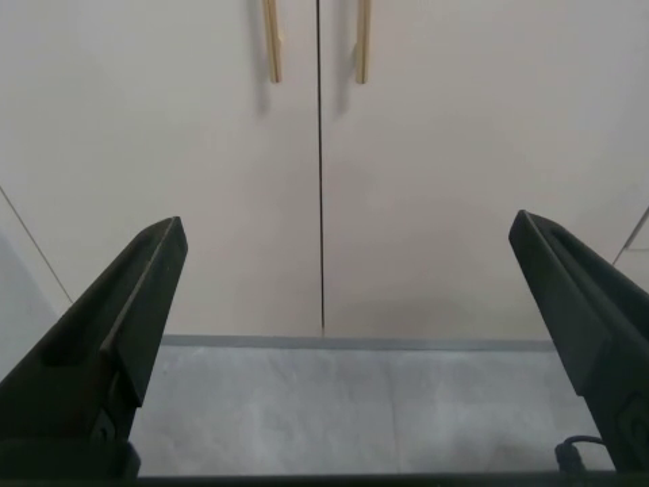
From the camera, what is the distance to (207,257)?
601 mm

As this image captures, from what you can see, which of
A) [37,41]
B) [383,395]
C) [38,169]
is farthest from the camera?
[383,395]

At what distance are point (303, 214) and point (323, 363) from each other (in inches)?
14.42

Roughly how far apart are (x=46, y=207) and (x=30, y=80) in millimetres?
176

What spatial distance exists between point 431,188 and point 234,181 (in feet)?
0.764

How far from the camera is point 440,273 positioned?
62.0 centimetres

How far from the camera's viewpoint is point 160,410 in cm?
74.1

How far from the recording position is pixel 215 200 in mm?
537

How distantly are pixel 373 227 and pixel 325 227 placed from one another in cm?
6.2

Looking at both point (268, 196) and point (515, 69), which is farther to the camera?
point (268, 196)

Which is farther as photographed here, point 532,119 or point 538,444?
point 538,444

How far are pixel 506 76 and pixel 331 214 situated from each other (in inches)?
9.49

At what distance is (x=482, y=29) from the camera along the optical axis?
39.8 centimetres

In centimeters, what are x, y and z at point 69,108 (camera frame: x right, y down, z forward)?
(-27.1, -14.3, 45.8)

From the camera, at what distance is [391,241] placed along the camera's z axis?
0.578 meters

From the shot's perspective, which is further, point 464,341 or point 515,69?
point 464,341

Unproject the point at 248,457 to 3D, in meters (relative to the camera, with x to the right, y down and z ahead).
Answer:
(-0.123, 0.344, 0.696)

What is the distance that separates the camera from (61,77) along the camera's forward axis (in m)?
0.434

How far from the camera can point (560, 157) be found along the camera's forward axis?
491mm

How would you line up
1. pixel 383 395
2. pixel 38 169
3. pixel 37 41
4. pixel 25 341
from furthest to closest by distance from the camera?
pixel 383 395, pixel 25 341, pixel 38 169, pixel 37 41

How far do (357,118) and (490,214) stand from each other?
21.4 cm

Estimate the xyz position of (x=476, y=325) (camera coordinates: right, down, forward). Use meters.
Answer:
(0.241, 0.130, 0.698)

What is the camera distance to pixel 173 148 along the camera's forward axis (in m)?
0.488
